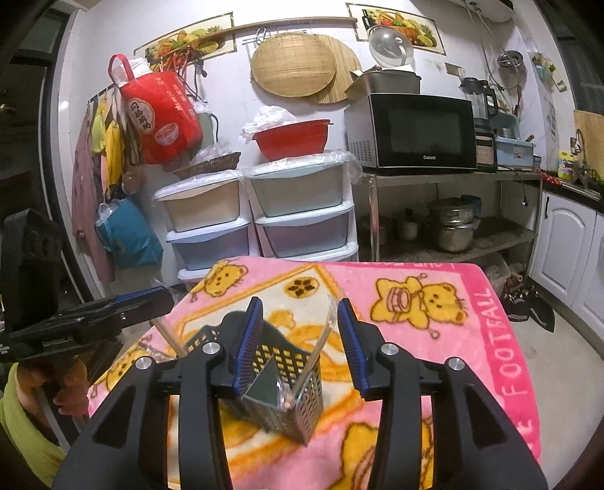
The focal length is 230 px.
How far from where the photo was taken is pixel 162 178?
951 mm

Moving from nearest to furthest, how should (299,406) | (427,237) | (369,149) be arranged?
(299,406)
(369,149)
(427,237)

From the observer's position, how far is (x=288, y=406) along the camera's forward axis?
172 mm

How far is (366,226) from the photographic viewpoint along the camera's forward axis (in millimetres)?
1025

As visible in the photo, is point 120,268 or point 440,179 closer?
point 440,179

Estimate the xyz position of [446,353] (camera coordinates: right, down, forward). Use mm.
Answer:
(245, 178, 301)

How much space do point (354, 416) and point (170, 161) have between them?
112.3 cm

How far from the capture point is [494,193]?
3.682 feet

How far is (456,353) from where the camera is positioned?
29.3 centimetres

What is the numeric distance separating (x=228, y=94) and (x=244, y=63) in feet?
0.585

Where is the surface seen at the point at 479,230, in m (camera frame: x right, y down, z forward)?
(0.992, -0.093, 0.994)

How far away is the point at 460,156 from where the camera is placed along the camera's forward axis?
61.8cm

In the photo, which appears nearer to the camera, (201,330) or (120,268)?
(201,330)

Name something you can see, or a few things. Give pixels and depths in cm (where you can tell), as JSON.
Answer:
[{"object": "clear wrapped utensil", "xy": [325, 336]}, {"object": "holder", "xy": [291, 388]}, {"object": "microwave", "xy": [415, 132], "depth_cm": 62.4}]

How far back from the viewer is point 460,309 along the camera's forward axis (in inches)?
15.01

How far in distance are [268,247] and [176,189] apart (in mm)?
395

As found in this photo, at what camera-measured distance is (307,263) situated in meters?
0.690

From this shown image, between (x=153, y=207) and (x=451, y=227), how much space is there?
1.383m
